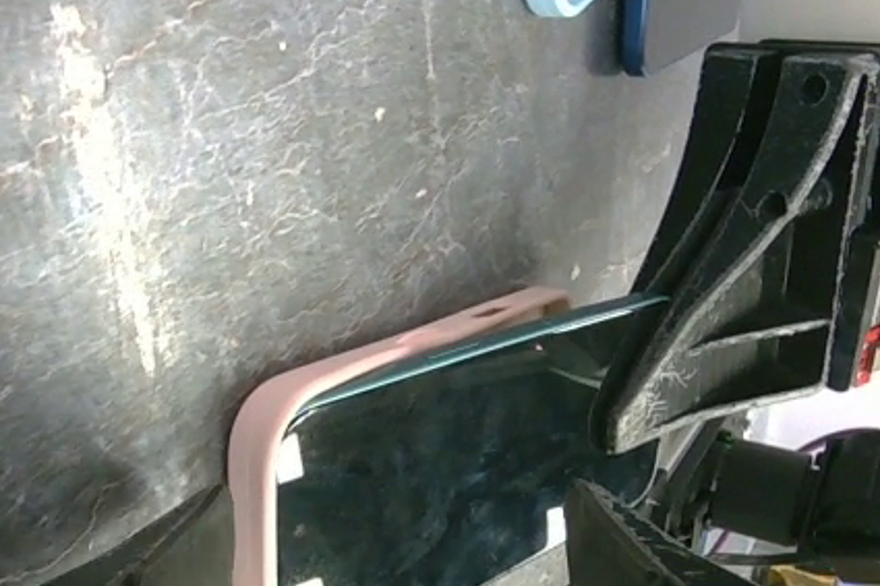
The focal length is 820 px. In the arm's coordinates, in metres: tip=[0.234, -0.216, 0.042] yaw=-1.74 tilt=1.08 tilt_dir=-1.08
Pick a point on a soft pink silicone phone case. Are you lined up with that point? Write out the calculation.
Soft pink silicone phone case: pixel (268, 411)
Spot straight below the gripper: (292, 474)
Offset right in the picture ≈ -0.002 m
Offset up in the picture ≈ 0.013 m
Picture right, in the arm's axes = (cos(yaw), sin(yaw)) = (cos(-1.74), sin(-1.74)) = (-0.168, -0.986)
Picture up, in the arm's axes = (-sin(yaw), cos(yaw)) = (0.986, -0.168)
Move = offset right · picture right + offset up · picture up = -0.002 · (-0.168, -0.986) + 0.013 · (0.986, -0.168) = (0.013, 0.000) m
Goal = tip + move = (0.234, -0.216) + (0.013, 0.000) = (0.247, -0.216) m
Distance to move = √(0.013² + 0.000²) = 0.013 m
Lined up (within 0.02 m)? 0.013 < 0.02, so yes
